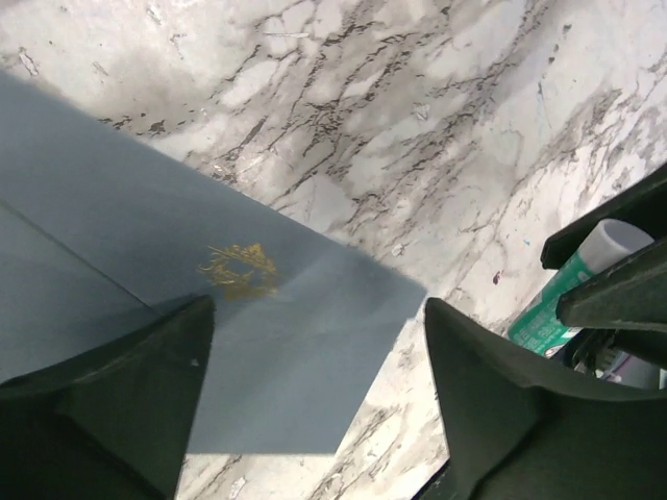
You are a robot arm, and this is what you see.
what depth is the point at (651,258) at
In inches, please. 5
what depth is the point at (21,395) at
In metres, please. 0.06
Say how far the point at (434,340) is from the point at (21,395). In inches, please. 4
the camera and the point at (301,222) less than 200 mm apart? yes
